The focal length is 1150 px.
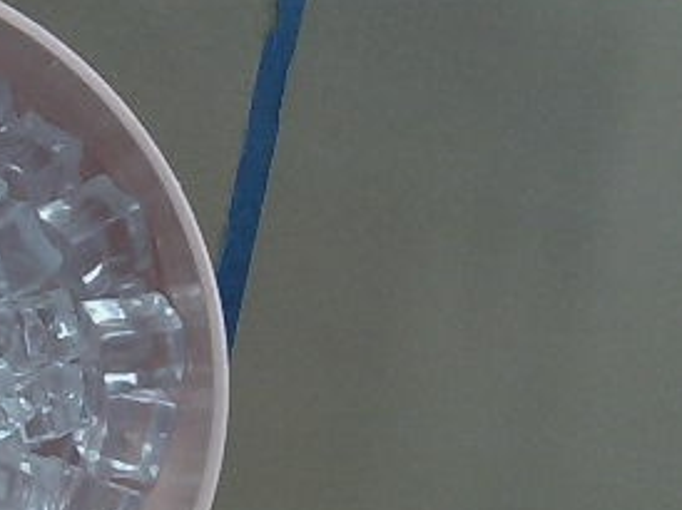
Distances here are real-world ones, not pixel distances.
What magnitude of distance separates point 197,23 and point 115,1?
2.7cm

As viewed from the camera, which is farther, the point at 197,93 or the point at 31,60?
the point at 197,93

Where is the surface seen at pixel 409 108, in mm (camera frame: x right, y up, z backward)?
(21, 46, -372)

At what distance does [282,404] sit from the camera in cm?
36.2

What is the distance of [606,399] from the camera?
37.5 centimetres

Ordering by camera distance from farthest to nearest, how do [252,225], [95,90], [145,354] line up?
1. [252,225]
2. [145,354]
3. [95,90]

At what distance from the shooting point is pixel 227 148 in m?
0.364

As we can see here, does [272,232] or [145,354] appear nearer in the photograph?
[145,354]

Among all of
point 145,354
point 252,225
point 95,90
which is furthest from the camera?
point 252,225

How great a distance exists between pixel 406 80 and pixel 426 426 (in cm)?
10.9

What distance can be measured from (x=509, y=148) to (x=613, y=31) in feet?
0.160

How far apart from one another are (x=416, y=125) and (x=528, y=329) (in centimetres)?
7.3

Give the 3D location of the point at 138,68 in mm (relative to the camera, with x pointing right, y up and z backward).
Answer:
(-64, 58, -362)

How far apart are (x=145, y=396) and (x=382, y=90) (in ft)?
0.421

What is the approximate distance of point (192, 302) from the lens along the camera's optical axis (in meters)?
0.284

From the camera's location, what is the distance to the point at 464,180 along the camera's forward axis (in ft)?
1.223

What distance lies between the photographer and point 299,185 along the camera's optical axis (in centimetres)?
36.6

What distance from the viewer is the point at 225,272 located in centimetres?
36.2

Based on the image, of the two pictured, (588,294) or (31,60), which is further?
(588,294)

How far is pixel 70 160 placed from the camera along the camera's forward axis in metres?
0.307

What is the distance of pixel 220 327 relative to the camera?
27.0 centimetres

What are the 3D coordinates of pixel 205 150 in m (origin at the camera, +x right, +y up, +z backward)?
(-0.043, 0.033, -0.363)
